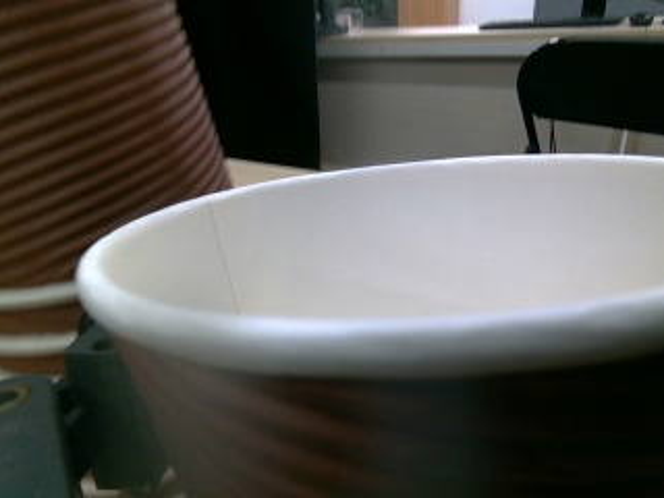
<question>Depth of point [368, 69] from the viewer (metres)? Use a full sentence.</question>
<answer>Relative to the camera, point [368, 69] sits at a depth of 1.642 metres.</answer>
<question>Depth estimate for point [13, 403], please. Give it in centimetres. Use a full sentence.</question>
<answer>The depth of point [13, 403] is 7.1 centimetres.</answer>
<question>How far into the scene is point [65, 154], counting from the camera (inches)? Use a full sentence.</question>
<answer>Relative to the camera, point [65, 154] sits at a depth of 4.3 inches.</answer>
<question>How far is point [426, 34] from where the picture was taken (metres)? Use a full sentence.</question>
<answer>Point [426, 34] lies at roughly 1.506 metres from the camera.</answer>
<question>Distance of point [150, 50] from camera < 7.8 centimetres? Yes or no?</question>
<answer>no</answer>
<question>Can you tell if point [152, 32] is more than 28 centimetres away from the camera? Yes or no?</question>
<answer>no</answer>
